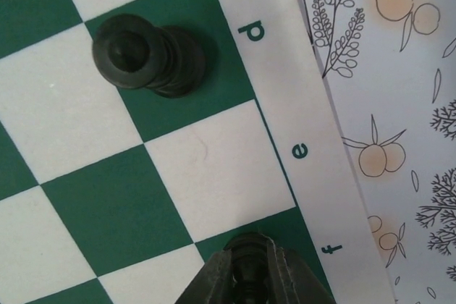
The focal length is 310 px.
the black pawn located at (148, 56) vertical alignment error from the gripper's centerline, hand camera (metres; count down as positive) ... -0.06
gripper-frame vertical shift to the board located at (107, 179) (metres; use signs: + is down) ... -0.02
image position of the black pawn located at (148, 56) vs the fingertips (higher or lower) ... higher
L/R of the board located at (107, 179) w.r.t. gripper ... left
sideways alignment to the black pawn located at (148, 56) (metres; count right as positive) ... -0.02
